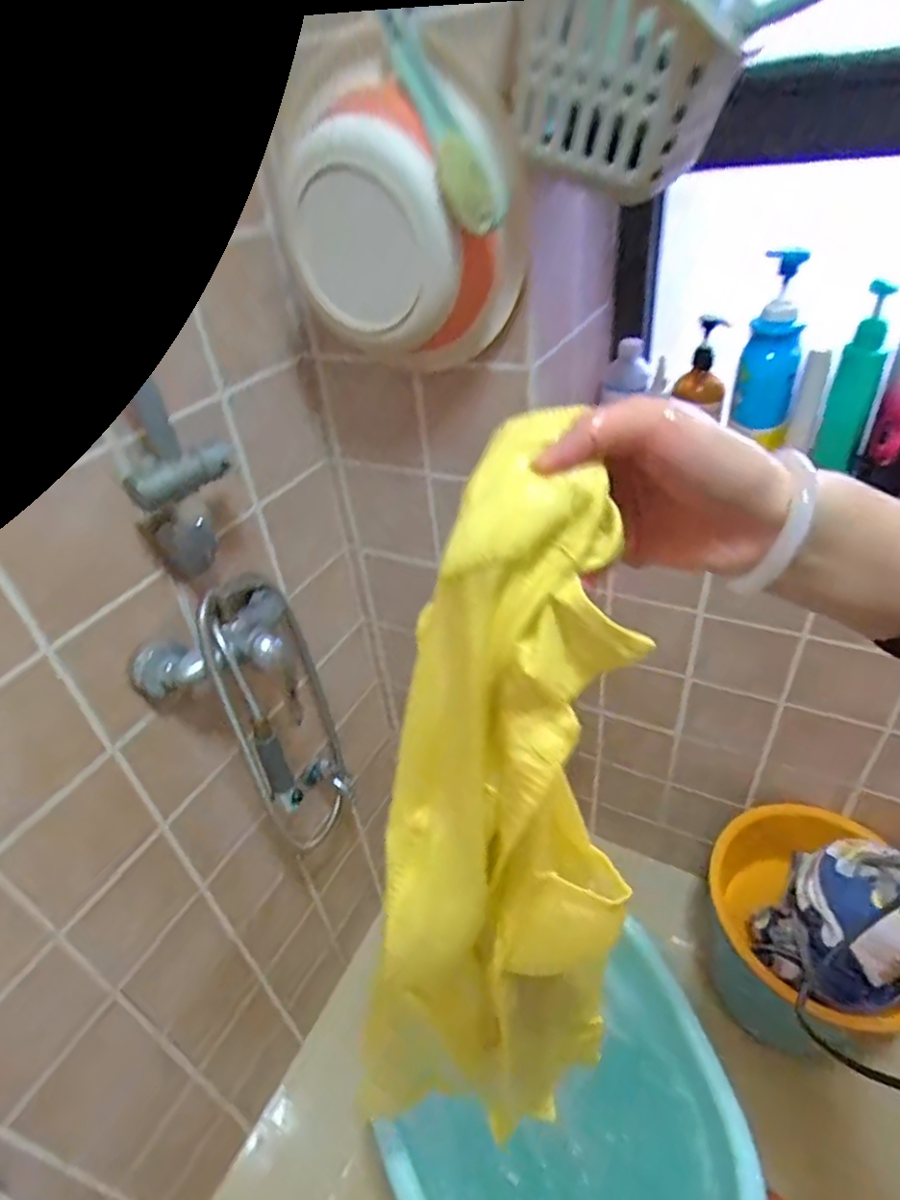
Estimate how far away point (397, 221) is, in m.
0.55
